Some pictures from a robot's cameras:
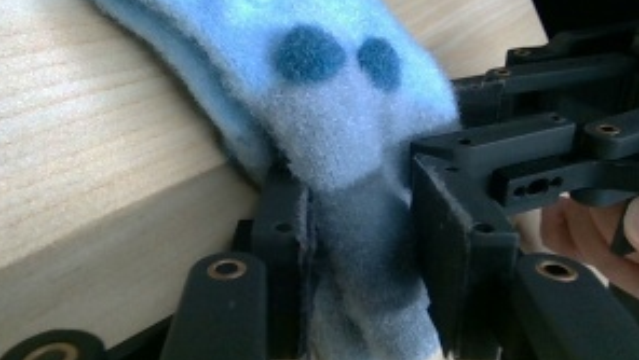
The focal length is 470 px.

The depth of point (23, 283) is 6.9 centimetres.
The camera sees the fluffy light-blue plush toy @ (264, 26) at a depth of 10.0 centimetres.
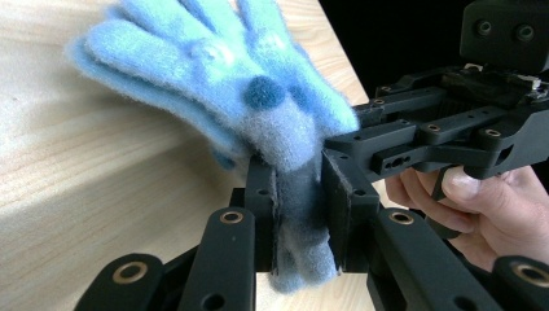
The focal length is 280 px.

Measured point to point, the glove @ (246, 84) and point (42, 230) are 7.8 centimetres apart.
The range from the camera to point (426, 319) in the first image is 9.3 centimetres.
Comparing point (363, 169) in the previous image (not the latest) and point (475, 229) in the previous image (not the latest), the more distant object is point (363, 169) in the previous image (not the latest).
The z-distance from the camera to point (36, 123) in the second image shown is 9.5 centimetres.
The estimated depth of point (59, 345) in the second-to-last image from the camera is 5.6 centimetres.
